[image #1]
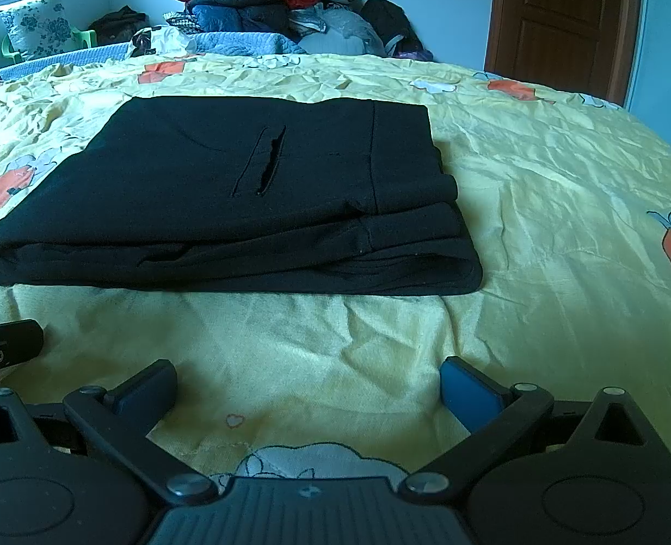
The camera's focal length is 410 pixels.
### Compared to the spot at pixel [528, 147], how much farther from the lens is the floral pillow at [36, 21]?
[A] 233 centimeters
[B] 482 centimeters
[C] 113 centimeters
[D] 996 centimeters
[C]

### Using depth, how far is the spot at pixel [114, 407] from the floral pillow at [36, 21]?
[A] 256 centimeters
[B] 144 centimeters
[A]

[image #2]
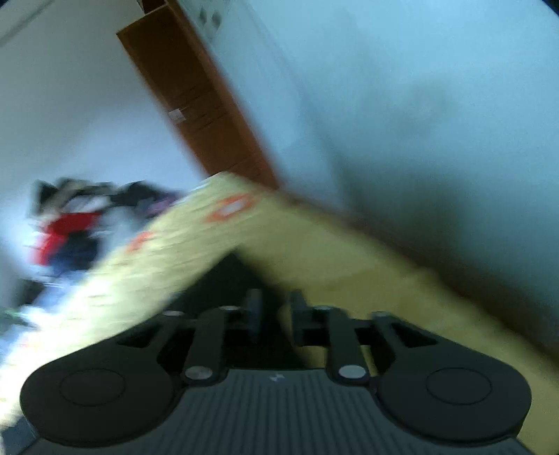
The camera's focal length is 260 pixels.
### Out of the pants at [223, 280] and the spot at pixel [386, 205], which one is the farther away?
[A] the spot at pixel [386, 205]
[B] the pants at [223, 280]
[A]

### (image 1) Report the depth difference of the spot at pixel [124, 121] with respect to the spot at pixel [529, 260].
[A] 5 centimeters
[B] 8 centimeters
[B]

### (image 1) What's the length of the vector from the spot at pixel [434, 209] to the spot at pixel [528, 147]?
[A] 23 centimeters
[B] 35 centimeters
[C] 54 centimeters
[A]

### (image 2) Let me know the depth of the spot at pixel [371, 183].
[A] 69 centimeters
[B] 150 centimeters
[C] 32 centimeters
[A]

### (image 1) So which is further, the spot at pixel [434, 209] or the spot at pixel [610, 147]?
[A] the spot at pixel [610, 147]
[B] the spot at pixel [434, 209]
[A]

